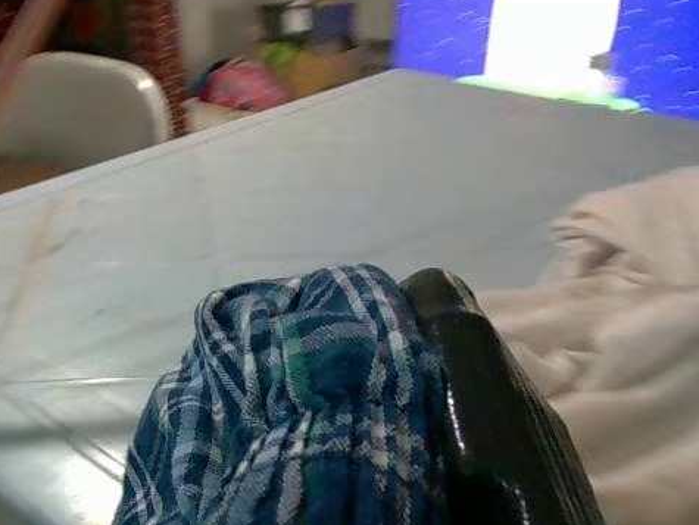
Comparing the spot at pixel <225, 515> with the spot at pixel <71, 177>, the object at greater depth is the spot at pixel <71, 177>.
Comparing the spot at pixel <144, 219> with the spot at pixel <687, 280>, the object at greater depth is the spot at pixel <144, 219>.
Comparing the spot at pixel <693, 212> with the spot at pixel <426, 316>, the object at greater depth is the spot at pixel <693, 212>.
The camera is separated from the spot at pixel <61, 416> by 25 cm.
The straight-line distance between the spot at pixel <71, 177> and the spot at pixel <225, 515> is 50 cm.
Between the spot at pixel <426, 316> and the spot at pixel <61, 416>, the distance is 23 cm.
